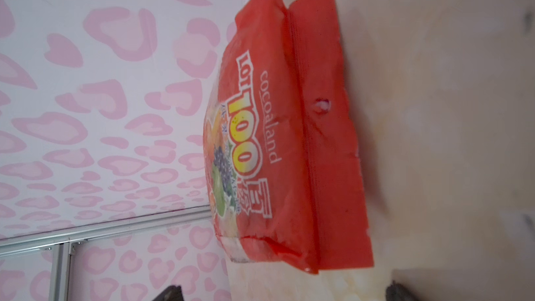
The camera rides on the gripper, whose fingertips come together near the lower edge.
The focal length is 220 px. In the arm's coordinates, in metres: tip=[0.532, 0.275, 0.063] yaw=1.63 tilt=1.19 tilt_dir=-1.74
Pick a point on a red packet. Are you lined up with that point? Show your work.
Red packet: at (276, 145)
Where the gripper would land if it went straight down: (364, 269)
Offset right in the image ≈ -0.018 m
Offset up in the image ≈ 0.059 m
Image right, in the arm's axes = (cos(yaw), sin(yaw)) = (cos(1.63), sin(1.63)) = (-0.059, 0.998)
Image up, in the arm's axes = (-sin(yaw), cos(yaw)) = (-0.998, -0.059)
Move = offset right × image right + offset up × image up = -0.018 × (-0.059, 0.998) + 0.059 × (-0.998, -0.059) = (-0.058, -0.021) m
New position = tip + move = (0.532, 0.275) + (-0.058, -0.021) = (0.474, 0.254) m
Distance to move = √((-0.058)² + (-0.021)²) = 0.062 m
Lined up (within 0.02 m)? 0.062 ≥ 0.02, so no
